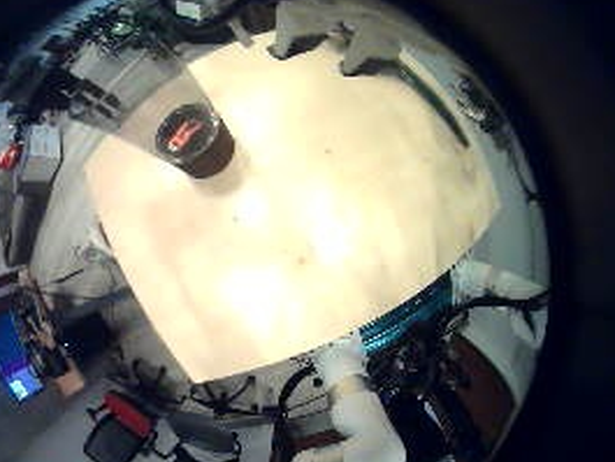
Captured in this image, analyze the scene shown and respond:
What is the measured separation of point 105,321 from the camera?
2.451 ft

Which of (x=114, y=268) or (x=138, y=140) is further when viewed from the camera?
(x=114, y=268)

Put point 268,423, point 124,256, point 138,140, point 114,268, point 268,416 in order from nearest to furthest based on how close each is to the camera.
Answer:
point 138,140 < point 124,256 < point 114,268 < point 268,423 < point 268,416

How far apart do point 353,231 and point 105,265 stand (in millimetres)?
1860

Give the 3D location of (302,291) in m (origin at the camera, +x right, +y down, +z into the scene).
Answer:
(-0.005, 0.113, 0.325)

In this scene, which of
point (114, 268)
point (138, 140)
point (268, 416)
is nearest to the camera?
point (138, 140)

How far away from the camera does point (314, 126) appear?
0.342 m

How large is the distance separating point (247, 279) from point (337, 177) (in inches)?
10.18

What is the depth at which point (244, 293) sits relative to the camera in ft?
1.004

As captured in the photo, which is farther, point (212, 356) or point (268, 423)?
point (268, 423)

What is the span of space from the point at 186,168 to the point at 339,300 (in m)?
0.368

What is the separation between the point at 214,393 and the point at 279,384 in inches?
24.93

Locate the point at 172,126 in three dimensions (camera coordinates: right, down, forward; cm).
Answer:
(-13.3, -13.2, 14.8)

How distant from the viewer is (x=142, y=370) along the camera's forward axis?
78.9 centimetres

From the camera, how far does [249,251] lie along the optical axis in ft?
1.019

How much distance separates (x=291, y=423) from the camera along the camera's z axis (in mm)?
1001

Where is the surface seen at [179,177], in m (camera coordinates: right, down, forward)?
(-0.244, -0.127, 0.293)

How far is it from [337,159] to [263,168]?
0.141 m

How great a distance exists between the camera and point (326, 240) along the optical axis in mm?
335

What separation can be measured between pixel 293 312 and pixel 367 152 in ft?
1.153

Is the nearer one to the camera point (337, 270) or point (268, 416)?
point (337, 270)

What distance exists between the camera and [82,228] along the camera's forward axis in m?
0.733

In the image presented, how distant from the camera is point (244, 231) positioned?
0.311 m
